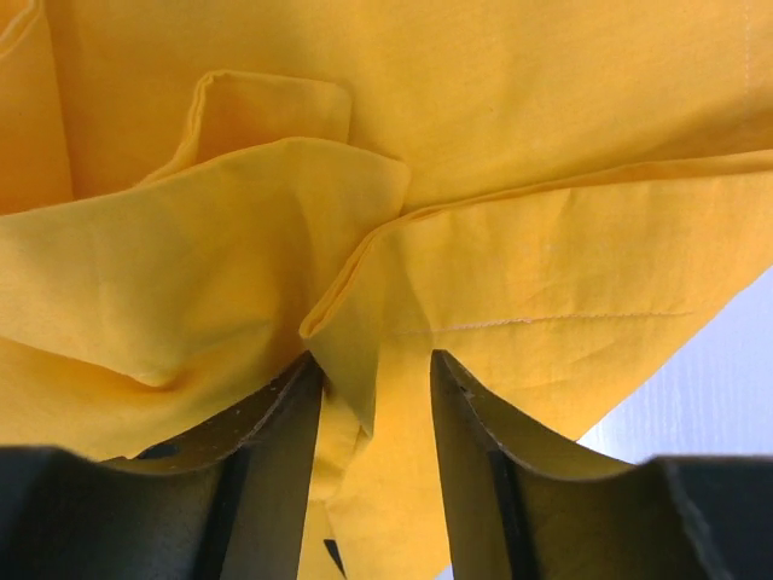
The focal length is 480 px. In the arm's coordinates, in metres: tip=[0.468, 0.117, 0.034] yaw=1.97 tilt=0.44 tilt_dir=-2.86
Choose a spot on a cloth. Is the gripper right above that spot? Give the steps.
Cloth: at (522, 186)
Spot straight below the gripper: (374, 358)
Gap right in the image ≈ 0.044 m
Gap up in the image ≈ 0.052 m
Image right, in the arm's axes = (cos(yaw), sin(yaw)) = (cos(1.97), sin(1.97)) = (-0.389, 0.921)
Image up, in the arm's axes = (-sin(yaw), cos(yaw)) = (-0.921, -0.389)
Move = gap right * image right + gap up * image up = 0.044 * (-0.389, 0.921) + 0.052 * (-0.921, -0.389) = (-0.065, 0.020) m
Goal = tip + move = (0.468, 0.117) + (-0.065, 0.020) = (0.403, 0.137) m
Length of the move = sqrt((-0.065)^2 + 0.020^2) = 0.068 m
Lined up (within 0.02 m)? 0.068 >= 0.02, so no
